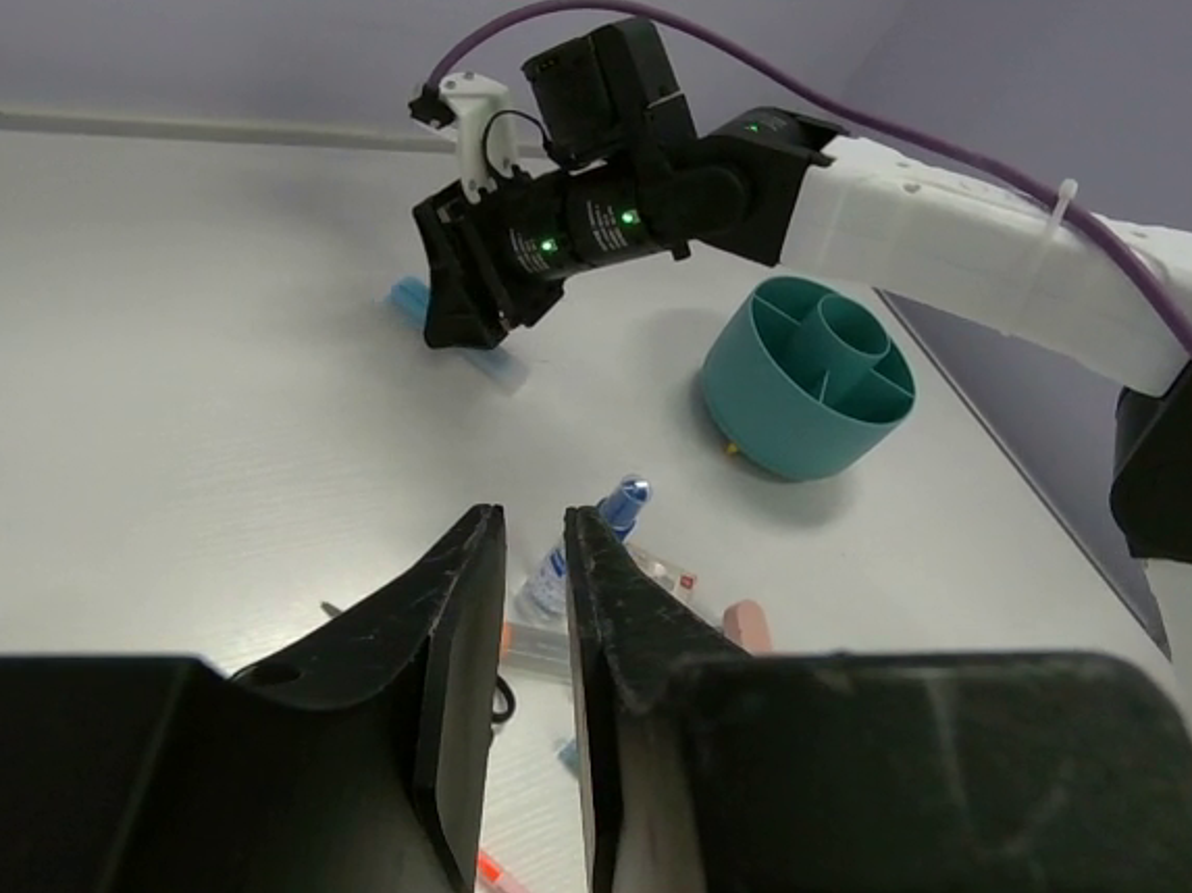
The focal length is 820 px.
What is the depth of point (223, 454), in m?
0.46
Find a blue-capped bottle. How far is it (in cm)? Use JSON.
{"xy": [541, 596], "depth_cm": 48.4}
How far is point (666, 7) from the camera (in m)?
0.76
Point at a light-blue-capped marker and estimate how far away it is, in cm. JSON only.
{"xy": [406, 294], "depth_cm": 58.0}
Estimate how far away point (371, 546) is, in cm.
46.2
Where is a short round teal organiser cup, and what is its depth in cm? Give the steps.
Position in the image: (804, 377)
Edge pixels: (737, 314), (870, 447)
Size in pixels = sqrt((870 - 737)^2 + (447 - 314)^2) = 188 px
True size: about 13.3 cm
Distance from the camera = focal length * true size / size in pixels = 820 * 13.3 / 188 = 58.0 cm
